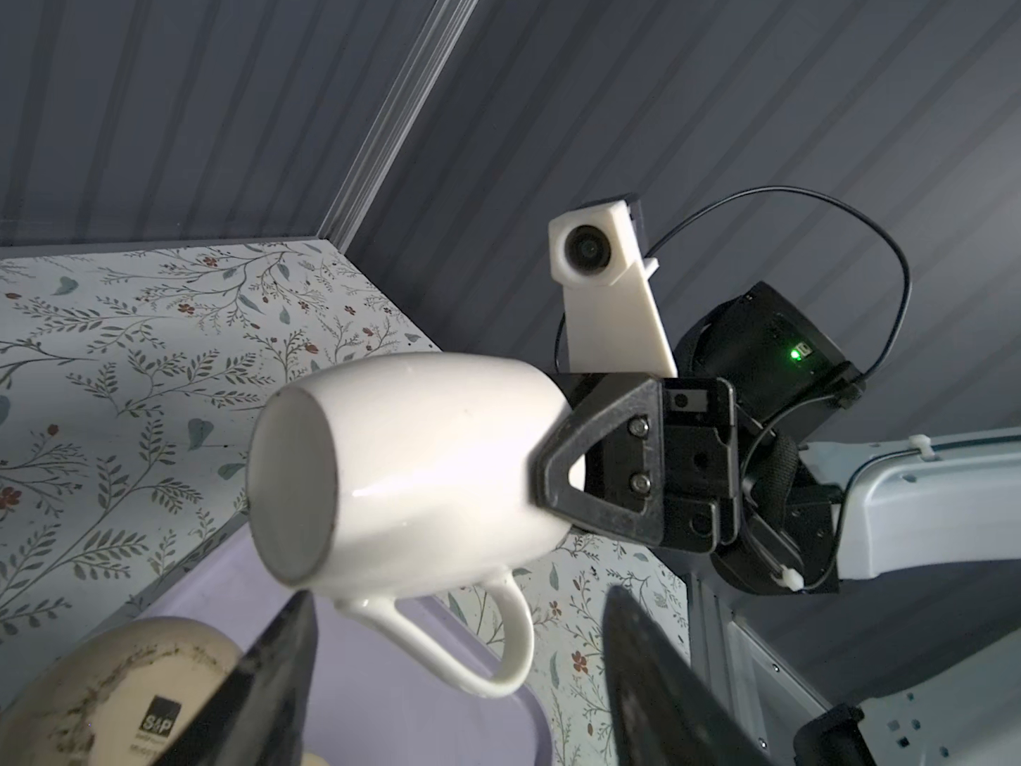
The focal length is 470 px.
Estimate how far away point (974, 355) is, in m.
0.509
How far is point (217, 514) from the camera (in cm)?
33.7
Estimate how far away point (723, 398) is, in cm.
20.0
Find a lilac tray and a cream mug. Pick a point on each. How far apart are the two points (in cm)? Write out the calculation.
Lilac tray: at (385, 714), depth: about 30.5 cm
Cream mug: at (395, 444), depth: about 12.7 cm
Difference across the image: about 20.1 cm
Depth difference = 30.5 - 12.7 = 17.8 cm
Total distance = sqrt(difference across the image^2 + depth difference^2) = sqrt(20.1^2 + 17.8^2) = 26.8 cm
